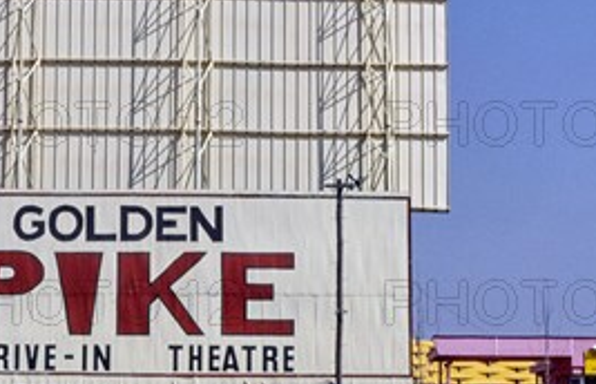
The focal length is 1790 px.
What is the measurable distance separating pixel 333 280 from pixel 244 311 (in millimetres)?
3292

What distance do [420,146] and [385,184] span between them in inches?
82.6

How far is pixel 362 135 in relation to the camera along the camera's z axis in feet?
217

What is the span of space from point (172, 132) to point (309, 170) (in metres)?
5.21

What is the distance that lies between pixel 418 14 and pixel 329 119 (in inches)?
207

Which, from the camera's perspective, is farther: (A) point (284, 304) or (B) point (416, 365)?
(B) point (416, 365)

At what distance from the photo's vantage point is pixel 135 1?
217 ft

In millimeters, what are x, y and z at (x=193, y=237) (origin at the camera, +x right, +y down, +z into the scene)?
(-3587, 1568, 61243)

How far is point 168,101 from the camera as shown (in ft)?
215

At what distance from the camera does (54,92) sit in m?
65.5

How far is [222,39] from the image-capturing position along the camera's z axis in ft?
217

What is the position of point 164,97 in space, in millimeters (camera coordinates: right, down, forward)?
(-4921, -3493, 65717)

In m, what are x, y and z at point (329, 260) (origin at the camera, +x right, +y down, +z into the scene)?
(1.06, 2.33, 61.68)

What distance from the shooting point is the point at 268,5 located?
66.5 meters

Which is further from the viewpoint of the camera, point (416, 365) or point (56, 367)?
point (416, 365)

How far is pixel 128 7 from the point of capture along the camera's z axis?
66.1 meters

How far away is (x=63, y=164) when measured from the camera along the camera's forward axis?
65578 mm

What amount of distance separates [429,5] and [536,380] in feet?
48.4

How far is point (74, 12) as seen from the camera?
66041mm

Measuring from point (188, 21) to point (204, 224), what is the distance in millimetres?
8752
